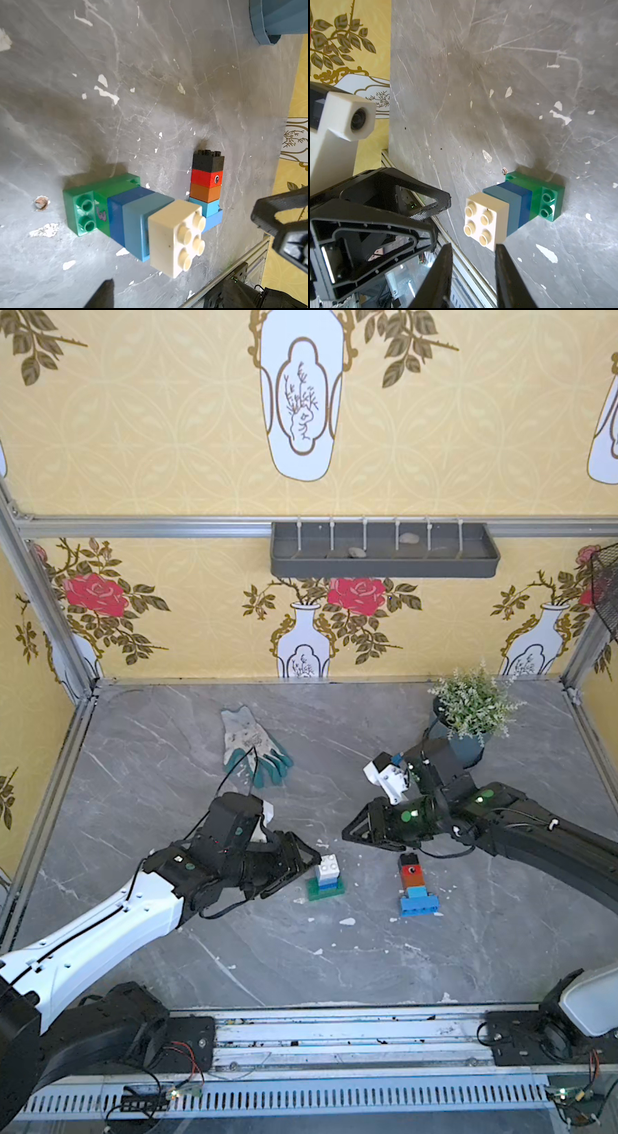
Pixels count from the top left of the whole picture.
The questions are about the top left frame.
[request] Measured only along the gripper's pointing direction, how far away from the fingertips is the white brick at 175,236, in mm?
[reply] 24 millimeters.
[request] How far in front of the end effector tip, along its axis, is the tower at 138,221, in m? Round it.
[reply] 0.04 meters.
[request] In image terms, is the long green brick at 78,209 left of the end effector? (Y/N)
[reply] Y.
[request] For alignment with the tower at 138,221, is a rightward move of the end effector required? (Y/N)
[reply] N.
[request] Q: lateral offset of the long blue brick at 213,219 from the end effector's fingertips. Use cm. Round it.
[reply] 7 centimeters right.
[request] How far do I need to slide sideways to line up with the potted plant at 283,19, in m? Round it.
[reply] 0.18 meters right.
